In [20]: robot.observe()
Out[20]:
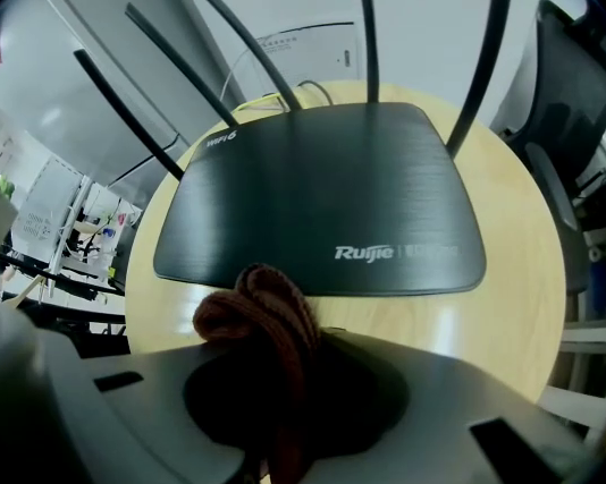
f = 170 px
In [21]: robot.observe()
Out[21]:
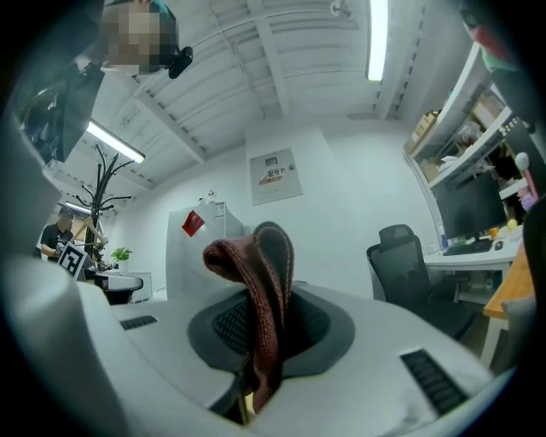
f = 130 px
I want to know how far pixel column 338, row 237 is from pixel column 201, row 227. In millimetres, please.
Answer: approximately 1026 millimeters
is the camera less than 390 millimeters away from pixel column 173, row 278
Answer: no
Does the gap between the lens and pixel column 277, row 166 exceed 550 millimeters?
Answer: yes
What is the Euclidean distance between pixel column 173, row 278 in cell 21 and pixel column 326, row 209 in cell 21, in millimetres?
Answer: approximately 1298 millimeters
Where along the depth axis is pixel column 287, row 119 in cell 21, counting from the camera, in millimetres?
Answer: approximately 1453 millimeters
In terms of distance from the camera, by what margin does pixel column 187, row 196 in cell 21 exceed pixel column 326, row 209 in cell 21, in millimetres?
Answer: approximately 762 millimeters
